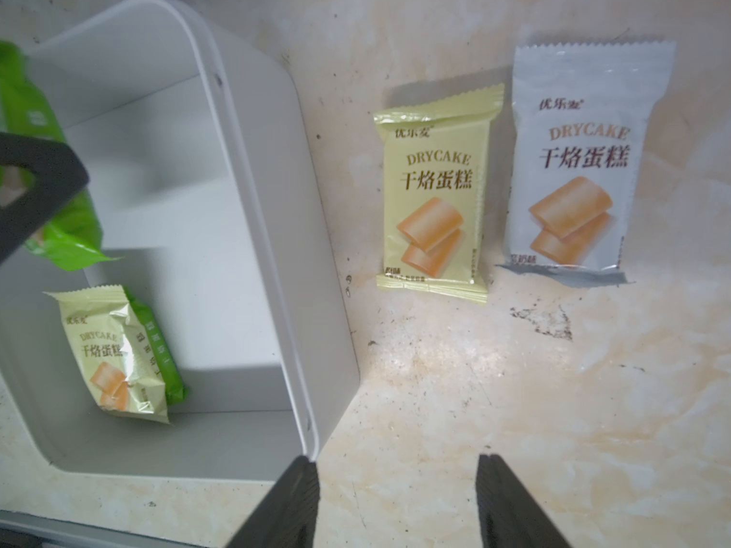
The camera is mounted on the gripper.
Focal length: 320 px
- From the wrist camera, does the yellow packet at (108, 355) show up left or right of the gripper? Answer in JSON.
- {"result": "left"}
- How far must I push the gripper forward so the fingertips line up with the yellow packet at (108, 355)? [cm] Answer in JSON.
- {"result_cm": 8.4}
